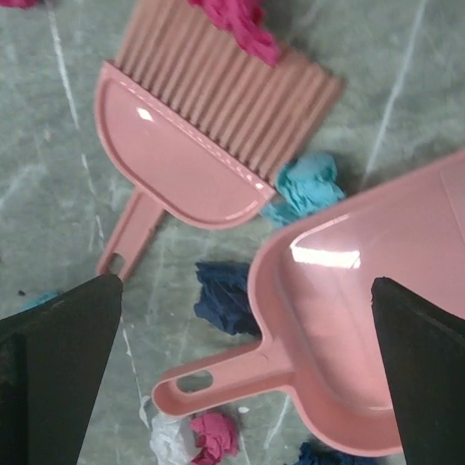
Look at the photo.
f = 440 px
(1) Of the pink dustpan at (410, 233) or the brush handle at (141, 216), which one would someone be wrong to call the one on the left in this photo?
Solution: The pink dustpan.
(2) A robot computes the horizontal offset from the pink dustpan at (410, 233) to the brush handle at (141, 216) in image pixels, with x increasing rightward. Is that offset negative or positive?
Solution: Negative.
